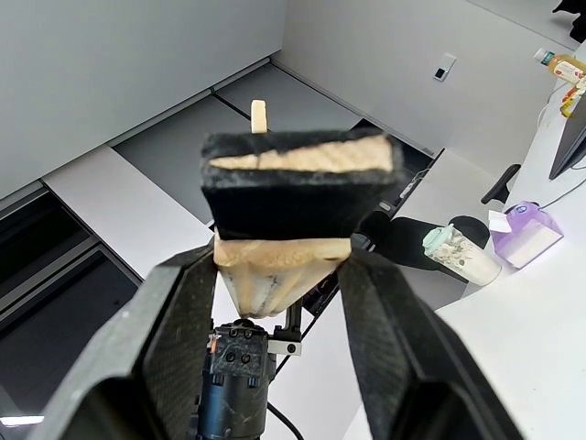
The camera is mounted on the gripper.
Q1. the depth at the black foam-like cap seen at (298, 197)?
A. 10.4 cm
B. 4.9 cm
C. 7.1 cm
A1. C

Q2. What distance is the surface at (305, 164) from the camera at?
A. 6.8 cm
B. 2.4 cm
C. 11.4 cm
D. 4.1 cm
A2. A

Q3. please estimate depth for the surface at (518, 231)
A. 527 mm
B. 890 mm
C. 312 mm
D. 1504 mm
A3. A

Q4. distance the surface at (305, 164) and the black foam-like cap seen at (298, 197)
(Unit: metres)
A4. 0.008 m

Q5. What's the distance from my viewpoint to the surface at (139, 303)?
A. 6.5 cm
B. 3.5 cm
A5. A

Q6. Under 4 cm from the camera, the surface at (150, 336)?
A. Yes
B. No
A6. B

